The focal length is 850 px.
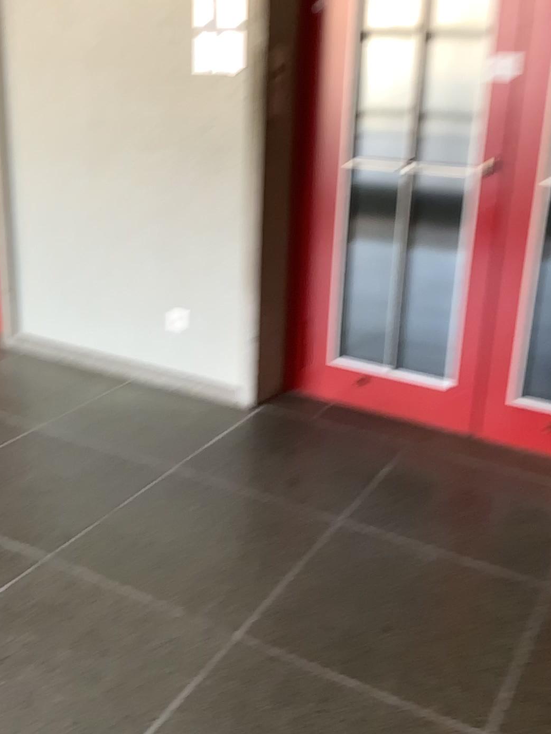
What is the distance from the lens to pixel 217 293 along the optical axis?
369cm

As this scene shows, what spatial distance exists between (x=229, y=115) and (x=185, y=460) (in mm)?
1399

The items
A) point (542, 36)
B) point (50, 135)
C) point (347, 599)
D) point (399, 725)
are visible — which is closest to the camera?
point (399, 725)

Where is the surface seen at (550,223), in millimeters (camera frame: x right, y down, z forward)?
(1017, -535, 3155)

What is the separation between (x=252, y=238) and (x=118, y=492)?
1.22m

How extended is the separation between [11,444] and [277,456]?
3.36ft

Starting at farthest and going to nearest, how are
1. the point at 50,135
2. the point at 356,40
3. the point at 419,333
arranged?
the point at 50,135 > the point at 419,333 > the point at 356,40

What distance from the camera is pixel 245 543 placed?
269 cm

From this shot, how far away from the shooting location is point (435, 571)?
103 inches

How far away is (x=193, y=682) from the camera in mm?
2107

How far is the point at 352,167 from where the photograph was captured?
348cm

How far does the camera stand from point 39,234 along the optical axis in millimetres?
4100

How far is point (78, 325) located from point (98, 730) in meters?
2.49

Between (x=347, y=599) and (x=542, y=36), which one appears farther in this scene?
(x=542, y=36)

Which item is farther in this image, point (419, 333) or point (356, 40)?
point (419, 333)

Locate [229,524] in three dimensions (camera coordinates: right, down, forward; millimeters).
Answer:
(-152, 514, 2799)

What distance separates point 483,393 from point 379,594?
4.17 ft

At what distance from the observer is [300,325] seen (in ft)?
12.4

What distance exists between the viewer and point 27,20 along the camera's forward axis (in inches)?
148

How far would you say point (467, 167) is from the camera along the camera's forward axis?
10.6ft

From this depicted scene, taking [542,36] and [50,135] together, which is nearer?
[542,36]

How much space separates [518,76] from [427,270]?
809 millimetres

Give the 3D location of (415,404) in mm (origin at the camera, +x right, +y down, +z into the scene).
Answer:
(596, 161, 3642)
